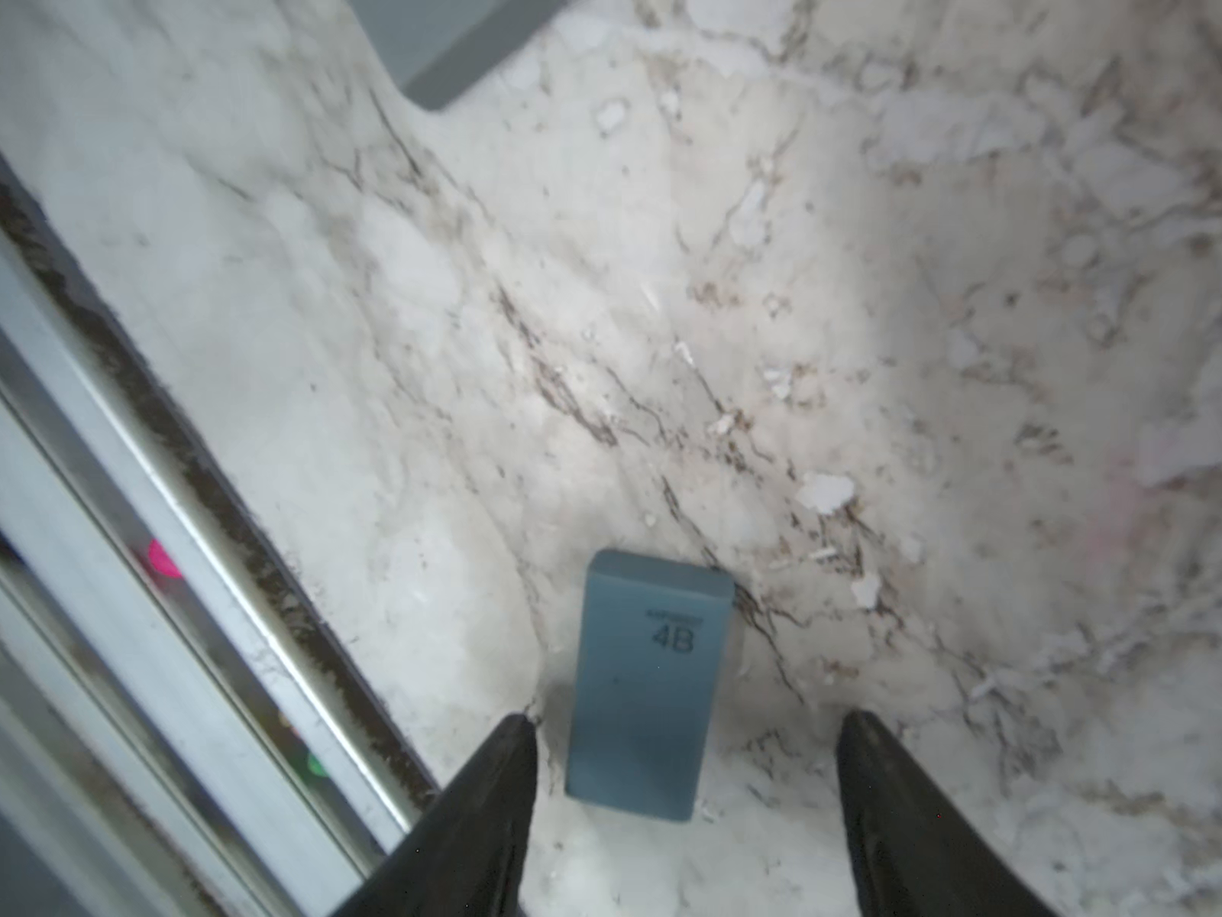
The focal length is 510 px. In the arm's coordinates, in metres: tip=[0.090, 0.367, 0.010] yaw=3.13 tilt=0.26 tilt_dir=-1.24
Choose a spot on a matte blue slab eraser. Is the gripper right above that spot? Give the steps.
Matte blue slab eraser: pixel (653, 660)
Going straight down, the gripper lands at: (676, 748)
Error right in the image ≈ -0.004 m
Error up in the image ≈ 0.020 m
Image right, in the arm's axes = (cos(yaw), sin(yaw)) = (cos(3.13), sin(3.13)) = (-1.000, 0.012)
Image up, in the arm's axes = (-sin(yaw), cos(yaw)) = (-0.012, -1.000)
Move = error right × image right + error up × image up = -0.004 × (-1.000, 0.012) + 0.020 × (-0.012, -1.000) = (0.004, -0.020) m
Target = tip + move = (0.090, 0.367) + (0.004, -0.020) = (0.094, 0.347) m
Length of the move = √(0.004² + (-0.020)²) = 0.02040 m
Lined up (within 0.02 m)? 0.02040 ≥ 0.02, so no
